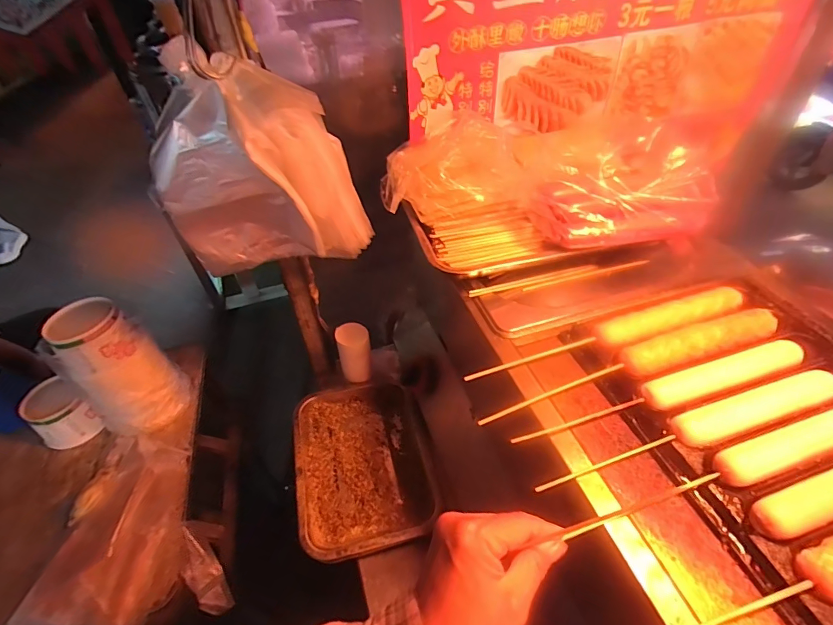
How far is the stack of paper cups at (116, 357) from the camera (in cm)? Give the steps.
Edge pixels: (63, 307), (169, 424)
Real span ≈ 26.3 cm
Span in pixels = √((169 - 63)² + (424 - 307)²) = 158 px
Focal length ≈ 420 px
Depth = focal length × real span / span in pixels = 420 × 26.3 / 158 = 69.9 cm
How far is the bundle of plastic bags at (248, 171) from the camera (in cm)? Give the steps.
Edge pixels: (223, 53), (223, 276)
Real span ≈ 24.0 cm
Span in pixels = 276 - 53 = 223 px
Depth = focal length × real span / span in pixels = 420 × 24.0 / 223 = 45.2 cm
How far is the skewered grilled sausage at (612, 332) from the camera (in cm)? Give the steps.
Edge pixels: (467, 380), (742, 292)
Real span ≈ 28.9 cm
Span in pixels = √((742 - 467)² + (380 - 292)²) = 289 px
Depth = focal length × real span / span in pixels = 420 × 28.9 / 289 = 42.0 cm
